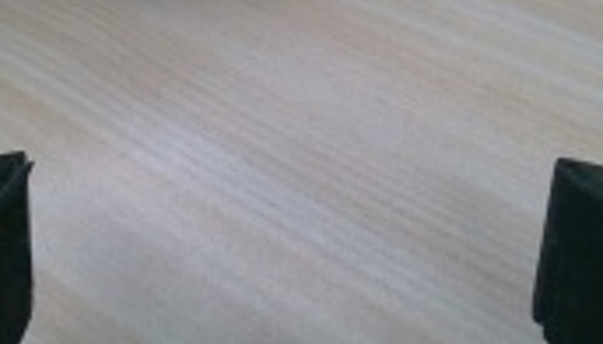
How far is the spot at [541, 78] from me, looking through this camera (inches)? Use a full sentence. Relative to the camera, the spot at [541, 78] sits at a depth of 6.1 in.
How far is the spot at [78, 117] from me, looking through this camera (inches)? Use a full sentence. Relative to the camera, the spot at [78, 117] sits at a depth of 5.9 in.
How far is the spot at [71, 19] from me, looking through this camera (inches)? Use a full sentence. Relative to the camera, the spot at [71, 19] sits at a depth of 6.4 in.
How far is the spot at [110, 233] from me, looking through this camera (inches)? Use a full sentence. Relative to the camera, the spot at [110, 233] sits at a depth of 5.3 in.
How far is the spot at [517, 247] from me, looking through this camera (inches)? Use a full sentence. Relative to the camera, the spot at [517, 247] sits at a depth of 5.3 in.
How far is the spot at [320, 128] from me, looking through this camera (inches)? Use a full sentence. Relative to the camera, the spot at [320, 128] sits at a depth of 5.8 in.
